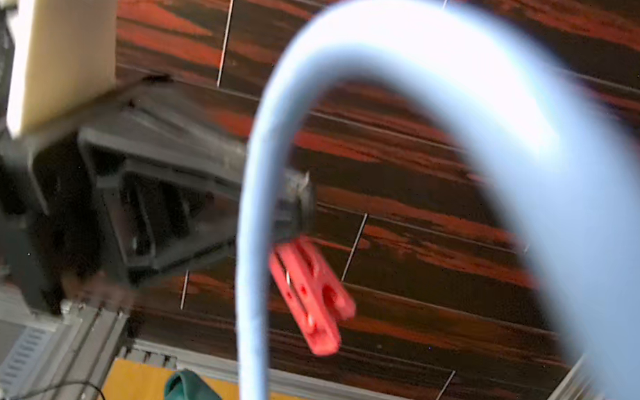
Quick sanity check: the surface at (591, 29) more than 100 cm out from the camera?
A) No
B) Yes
A)
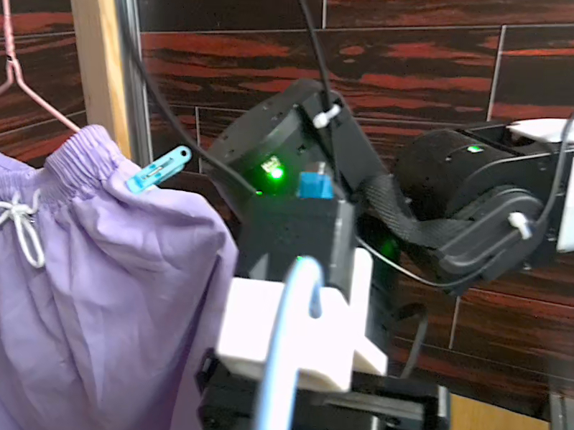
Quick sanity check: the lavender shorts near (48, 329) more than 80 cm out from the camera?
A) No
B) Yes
A)
